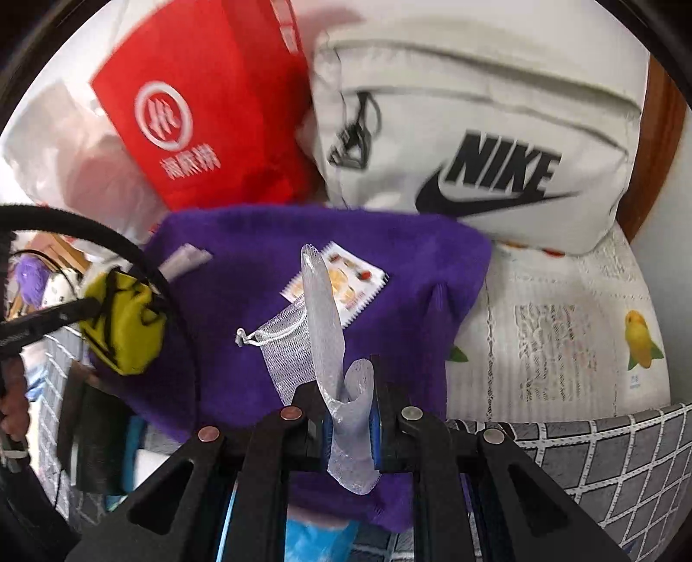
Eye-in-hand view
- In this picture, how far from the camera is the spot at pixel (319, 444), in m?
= 0.071
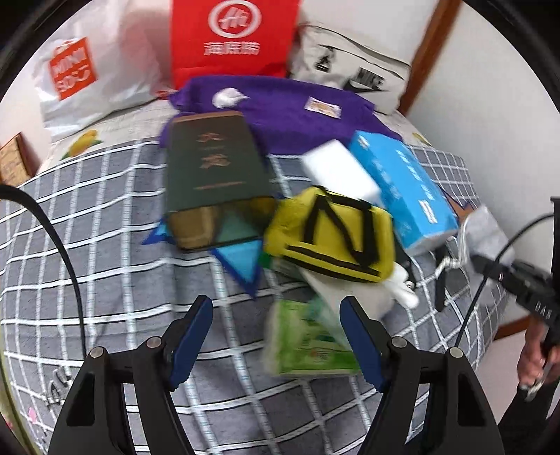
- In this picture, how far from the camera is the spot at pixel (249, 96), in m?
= 0.319
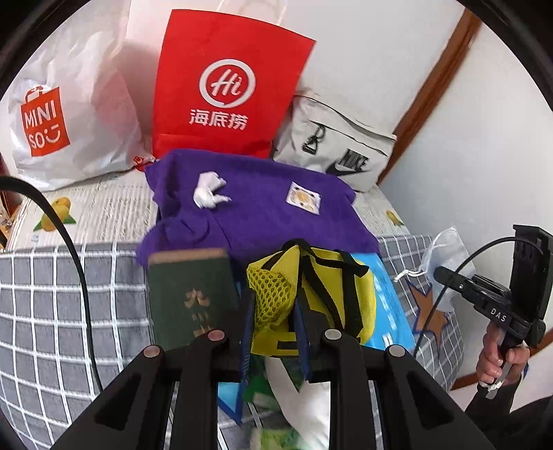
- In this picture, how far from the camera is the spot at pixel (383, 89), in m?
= 0.451
